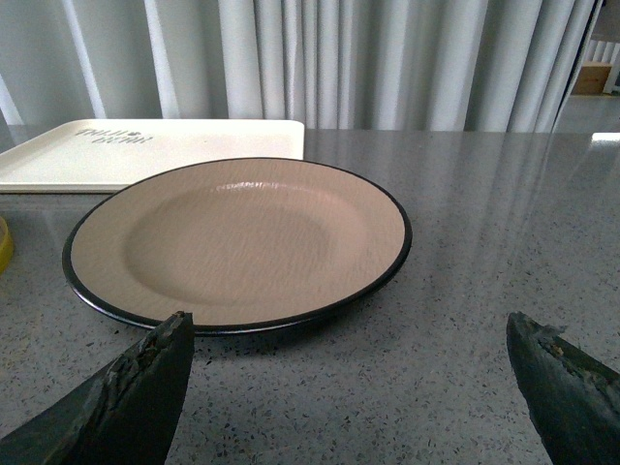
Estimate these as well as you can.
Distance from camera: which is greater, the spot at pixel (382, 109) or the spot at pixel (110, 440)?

spot at pixel (382, 109)

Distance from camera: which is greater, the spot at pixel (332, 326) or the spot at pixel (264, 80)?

spot at pixel (264, 80)

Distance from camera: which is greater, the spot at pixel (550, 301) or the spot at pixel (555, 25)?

spot at pixel (555, 25)

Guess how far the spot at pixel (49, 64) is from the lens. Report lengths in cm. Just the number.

64.5

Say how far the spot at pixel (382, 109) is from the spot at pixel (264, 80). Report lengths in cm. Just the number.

20.0

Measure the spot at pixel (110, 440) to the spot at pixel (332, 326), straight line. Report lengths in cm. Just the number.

18.5

